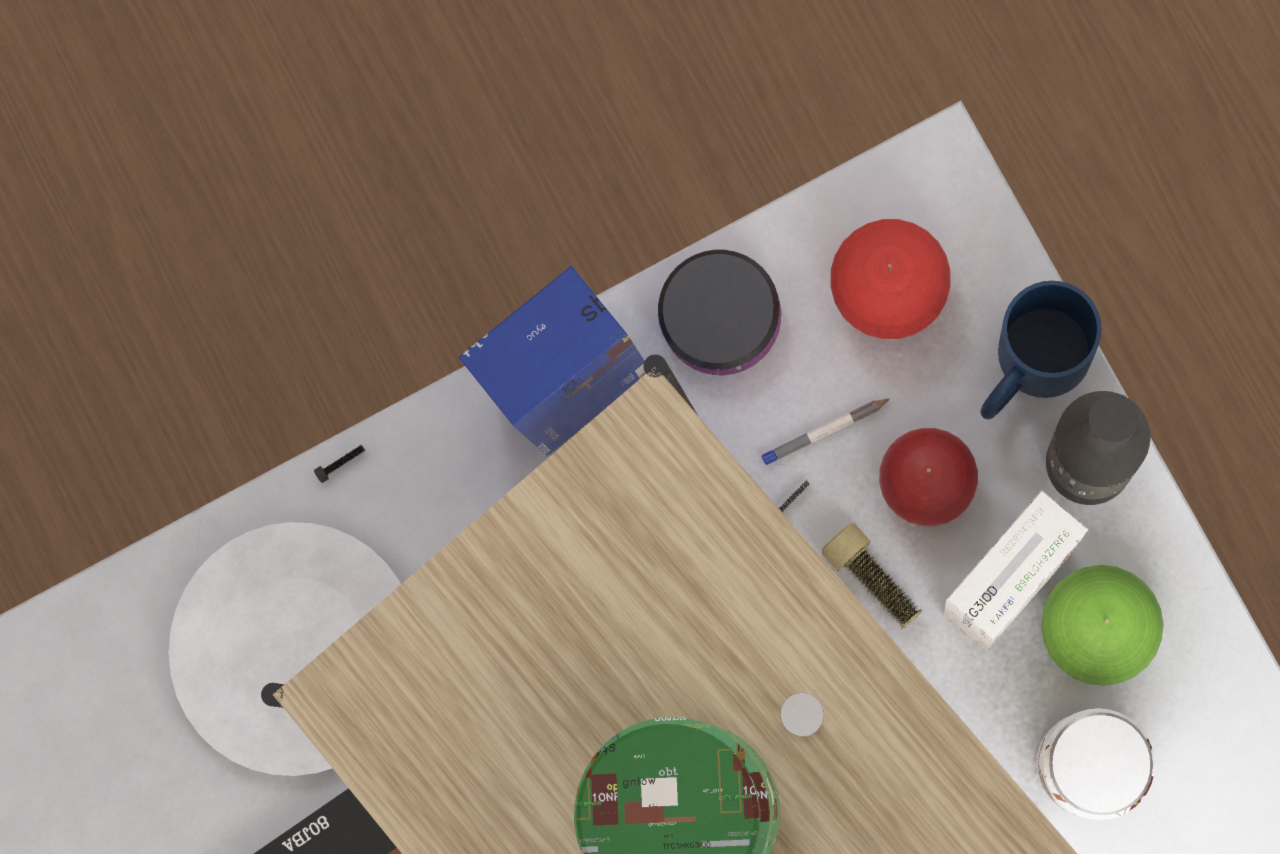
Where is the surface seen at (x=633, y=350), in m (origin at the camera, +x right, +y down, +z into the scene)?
(-0.004, -0.051, 1.797)

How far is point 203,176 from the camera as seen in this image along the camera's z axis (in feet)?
9.223

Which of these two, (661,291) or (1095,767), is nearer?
(1095,767)

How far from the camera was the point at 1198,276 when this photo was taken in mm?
2692

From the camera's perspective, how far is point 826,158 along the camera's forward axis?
2.746 meters

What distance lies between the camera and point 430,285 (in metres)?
2.771

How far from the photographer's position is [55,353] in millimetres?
2802

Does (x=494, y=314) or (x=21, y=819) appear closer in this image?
(x=21, y=819)

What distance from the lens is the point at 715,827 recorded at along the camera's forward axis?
41.94 inches

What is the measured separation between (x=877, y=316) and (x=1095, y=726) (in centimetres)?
31.6

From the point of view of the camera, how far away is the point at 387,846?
1.855 metres

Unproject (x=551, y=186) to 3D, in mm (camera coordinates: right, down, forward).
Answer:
(-91, -248, 2772)

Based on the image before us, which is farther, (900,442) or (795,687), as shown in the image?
(900,442)

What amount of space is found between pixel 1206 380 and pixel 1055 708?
914mm

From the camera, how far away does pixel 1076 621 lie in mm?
1778

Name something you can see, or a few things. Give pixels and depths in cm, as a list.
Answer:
- box (1013,570): 168.1 cm

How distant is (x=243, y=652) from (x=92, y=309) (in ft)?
3.252

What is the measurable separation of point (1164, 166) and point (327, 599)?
1.170 m
